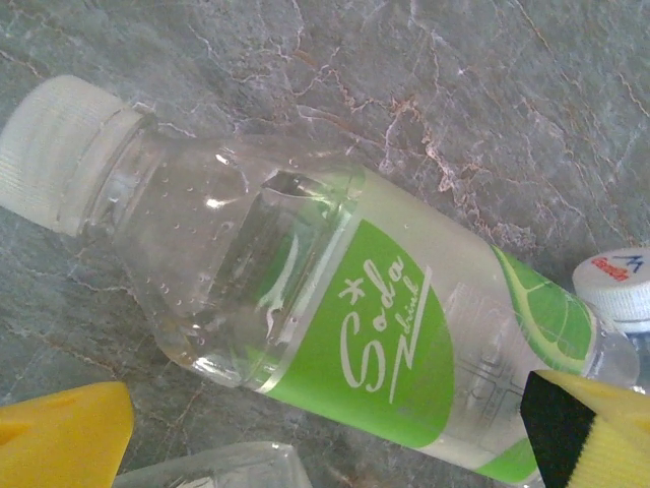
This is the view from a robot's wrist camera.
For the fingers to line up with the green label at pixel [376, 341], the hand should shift 1.1 centimeters to the right.
